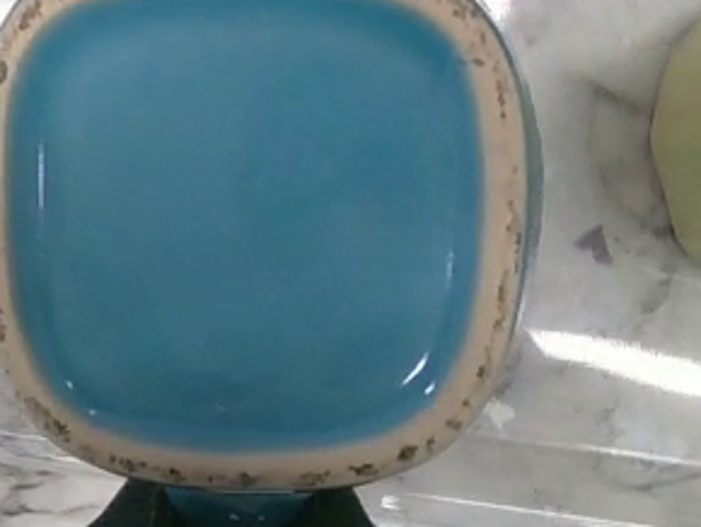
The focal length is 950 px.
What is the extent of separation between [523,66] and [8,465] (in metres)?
0.158

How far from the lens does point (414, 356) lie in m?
0.091

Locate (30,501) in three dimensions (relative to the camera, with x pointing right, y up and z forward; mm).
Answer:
(-82, -61, 234)

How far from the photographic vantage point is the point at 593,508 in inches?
9.20

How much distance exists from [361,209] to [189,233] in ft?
0.053

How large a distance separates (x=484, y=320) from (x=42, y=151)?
0.044 m

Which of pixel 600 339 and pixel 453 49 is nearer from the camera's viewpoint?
pixel 453 49

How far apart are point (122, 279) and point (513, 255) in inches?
1.46

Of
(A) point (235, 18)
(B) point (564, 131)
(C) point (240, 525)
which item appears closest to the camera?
(A) point (235, 18)

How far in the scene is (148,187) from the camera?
0.087 metres

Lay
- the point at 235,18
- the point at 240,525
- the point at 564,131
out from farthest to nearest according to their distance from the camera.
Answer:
1. the point at 564,131
2. the point at 240,525
3. the point at 235,18

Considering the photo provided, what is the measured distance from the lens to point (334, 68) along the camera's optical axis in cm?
8.7

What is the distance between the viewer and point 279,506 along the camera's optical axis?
10.8 cm

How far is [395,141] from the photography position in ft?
0.291

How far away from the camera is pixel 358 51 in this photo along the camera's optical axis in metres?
0.088

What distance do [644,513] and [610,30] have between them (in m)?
0.115

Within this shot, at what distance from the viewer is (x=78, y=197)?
0.087 m

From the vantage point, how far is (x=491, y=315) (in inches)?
3.60

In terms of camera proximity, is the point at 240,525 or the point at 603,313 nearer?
the point at 240,525

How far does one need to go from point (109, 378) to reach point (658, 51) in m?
0.172

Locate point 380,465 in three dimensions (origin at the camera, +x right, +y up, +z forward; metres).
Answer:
(0.003, -0.020, 0.093)

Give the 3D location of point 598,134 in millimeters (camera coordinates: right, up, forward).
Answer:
(56, 29, 224)

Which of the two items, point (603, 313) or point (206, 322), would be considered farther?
point (603, 313)
